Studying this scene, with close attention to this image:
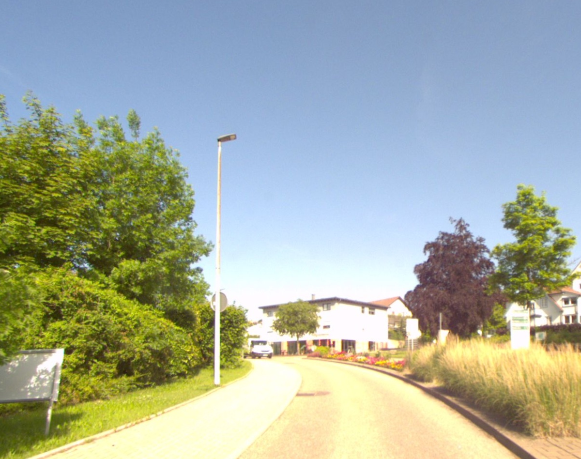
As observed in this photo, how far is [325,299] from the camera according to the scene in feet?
236

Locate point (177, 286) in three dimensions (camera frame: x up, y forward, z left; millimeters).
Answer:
(-1808, 14421, 3250)

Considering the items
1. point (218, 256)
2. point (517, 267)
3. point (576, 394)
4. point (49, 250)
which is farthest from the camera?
point (517, 267)

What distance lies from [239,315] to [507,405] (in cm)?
1552

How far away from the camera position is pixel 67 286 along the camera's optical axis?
11.1 metres

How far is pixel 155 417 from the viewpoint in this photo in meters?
8.67

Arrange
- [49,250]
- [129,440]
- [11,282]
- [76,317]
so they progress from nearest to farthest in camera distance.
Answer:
[11,282], [129,440], [76,317], [49,250]

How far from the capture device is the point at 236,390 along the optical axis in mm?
13513

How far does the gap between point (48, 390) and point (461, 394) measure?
7355 mm

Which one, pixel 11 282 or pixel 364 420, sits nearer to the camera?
pixel 11 282

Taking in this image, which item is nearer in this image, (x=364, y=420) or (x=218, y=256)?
(x=364, y=420)

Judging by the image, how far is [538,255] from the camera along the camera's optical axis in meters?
24.0

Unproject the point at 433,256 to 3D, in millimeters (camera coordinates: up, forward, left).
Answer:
(-3180, 57195, -19185)

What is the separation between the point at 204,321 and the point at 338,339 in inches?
2026

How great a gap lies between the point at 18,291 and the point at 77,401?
16.7ft

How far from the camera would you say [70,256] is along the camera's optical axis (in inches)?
489

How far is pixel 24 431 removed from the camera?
8.22 meters

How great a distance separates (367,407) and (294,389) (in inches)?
183

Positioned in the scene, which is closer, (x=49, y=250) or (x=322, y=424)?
(x=322, y=424)

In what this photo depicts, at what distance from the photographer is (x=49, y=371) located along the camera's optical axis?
7275 mm

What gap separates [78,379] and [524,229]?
22.0 meters

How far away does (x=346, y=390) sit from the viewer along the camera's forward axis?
505 inches

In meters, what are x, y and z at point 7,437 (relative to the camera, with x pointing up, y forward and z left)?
(-3.41, 7.71, 4.46)
